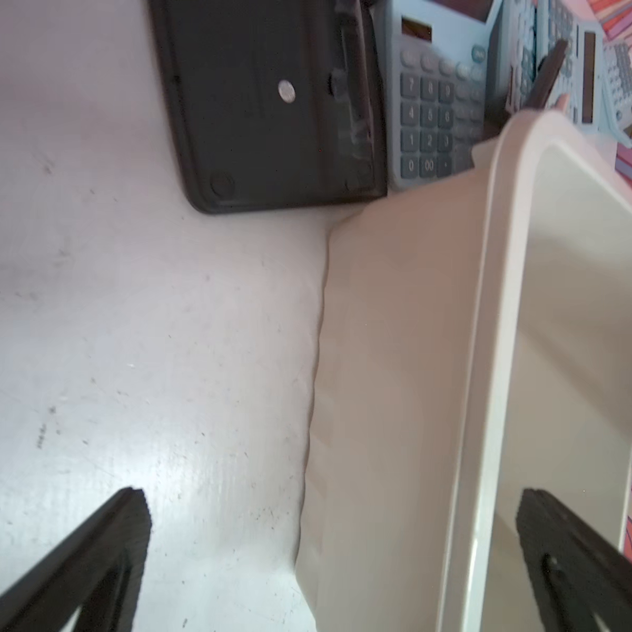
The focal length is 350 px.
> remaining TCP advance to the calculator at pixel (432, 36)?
25.3 cm
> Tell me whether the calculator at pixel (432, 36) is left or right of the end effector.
right
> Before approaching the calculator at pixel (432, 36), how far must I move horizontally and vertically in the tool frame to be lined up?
right by 5.9 cm, up by 13.9 cm
